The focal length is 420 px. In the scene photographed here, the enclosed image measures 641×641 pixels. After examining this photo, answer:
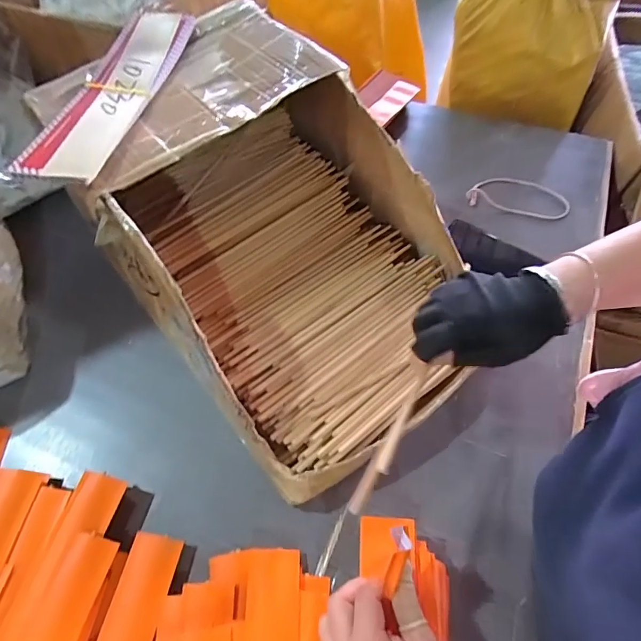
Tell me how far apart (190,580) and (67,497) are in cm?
14.1

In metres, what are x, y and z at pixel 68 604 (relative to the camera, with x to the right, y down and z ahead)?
(-0.215, 0.243, 0.359)

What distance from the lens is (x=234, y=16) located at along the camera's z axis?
50.0 cm

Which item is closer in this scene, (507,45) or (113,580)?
(113,580)

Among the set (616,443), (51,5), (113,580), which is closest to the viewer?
(616,443)

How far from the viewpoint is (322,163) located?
0.539 metres

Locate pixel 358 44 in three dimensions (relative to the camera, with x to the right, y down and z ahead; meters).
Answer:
(0.098, -0.710, 1.082)

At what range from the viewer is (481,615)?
1.214ft

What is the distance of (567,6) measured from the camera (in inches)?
27.34

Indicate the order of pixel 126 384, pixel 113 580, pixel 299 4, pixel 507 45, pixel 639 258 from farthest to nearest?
1. pixel 299 4
2. pixel 507 45
3. pixel 126 384
4. pixel 113 580
5. pixel 639 258

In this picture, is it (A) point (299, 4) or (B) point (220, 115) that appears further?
(A) point (299, 4)

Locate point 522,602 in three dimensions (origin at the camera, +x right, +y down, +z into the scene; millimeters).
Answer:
(177, 247, 368)

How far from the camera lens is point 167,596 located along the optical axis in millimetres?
372

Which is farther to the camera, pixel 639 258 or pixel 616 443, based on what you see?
pixel 639 258

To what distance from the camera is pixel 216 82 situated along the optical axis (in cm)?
44.6

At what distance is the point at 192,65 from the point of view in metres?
0.463

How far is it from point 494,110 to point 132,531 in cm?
89.3

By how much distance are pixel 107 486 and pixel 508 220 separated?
60.6 centimetres

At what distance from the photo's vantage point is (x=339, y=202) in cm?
54.6

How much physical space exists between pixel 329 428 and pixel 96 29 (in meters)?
0.564

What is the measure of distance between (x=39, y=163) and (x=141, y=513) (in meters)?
0.341

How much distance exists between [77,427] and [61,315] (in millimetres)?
165

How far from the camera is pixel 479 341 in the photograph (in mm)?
340
